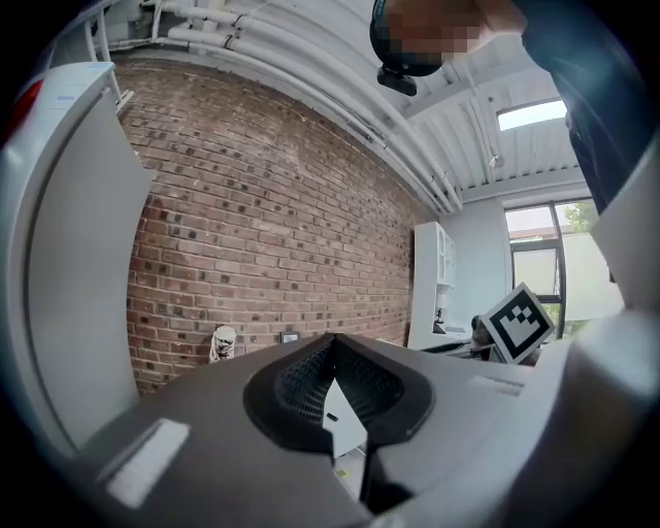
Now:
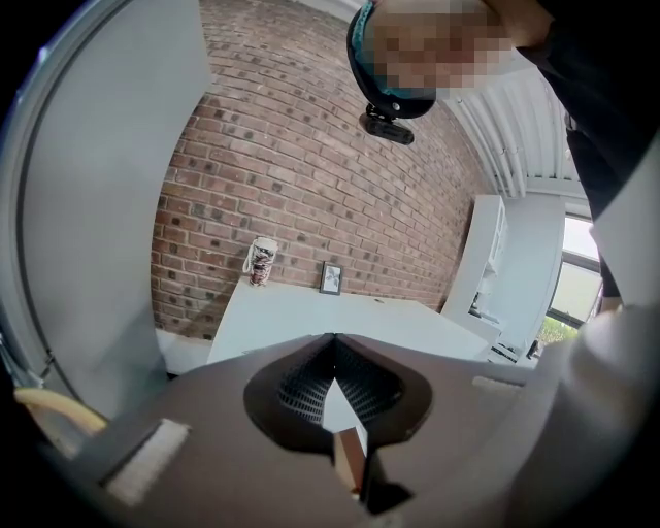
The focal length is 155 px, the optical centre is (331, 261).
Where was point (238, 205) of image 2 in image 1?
[195, 300]
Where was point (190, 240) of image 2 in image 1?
[159, 336]
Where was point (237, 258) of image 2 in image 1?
[203, 345]
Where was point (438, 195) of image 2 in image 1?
[377, 240]
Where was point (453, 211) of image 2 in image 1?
[394, 248]
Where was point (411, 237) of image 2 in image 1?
[359, 286]
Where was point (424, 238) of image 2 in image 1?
[371, 282]
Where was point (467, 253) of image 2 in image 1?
[417, 278]
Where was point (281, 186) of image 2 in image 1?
[228, 277]
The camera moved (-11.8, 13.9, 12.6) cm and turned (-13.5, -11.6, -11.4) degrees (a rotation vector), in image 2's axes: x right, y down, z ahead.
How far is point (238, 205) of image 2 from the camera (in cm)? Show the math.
In image 1: (195, 300)
Lens distortion: too large to triangulate
Depth by eye ≈ 53.4 cm
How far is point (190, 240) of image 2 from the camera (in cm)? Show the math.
In image 1: (159, 336)
Lens distortion: too large to triangulate
Depth by eye ≈ 48.7 cm
